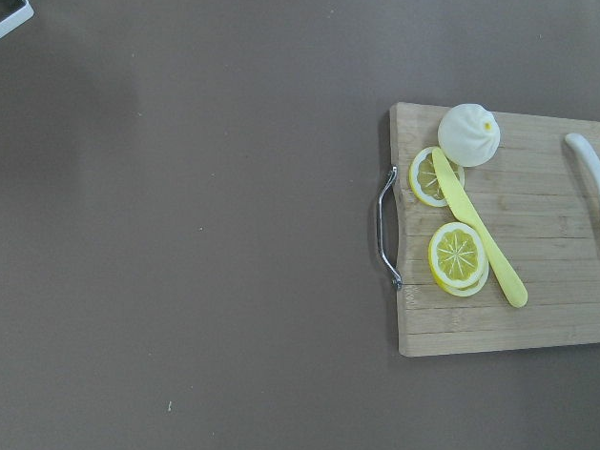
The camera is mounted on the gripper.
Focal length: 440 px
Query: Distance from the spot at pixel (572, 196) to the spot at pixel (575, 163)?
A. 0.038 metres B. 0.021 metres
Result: A. 0.038 metres
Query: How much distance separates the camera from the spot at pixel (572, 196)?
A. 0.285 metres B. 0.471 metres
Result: B. 0.471 metres
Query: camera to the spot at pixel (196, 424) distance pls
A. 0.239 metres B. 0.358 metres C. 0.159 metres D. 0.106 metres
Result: B. 0.358 metres
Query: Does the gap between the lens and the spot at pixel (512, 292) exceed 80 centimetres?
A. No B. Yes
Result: A. No
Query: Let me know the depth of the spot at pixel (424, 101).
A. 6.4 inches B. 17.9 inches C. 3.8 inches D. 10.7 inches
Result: B. 17.9 inches
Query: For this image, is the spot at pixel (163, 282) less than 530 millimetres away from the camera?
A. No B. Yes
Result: B. Yes
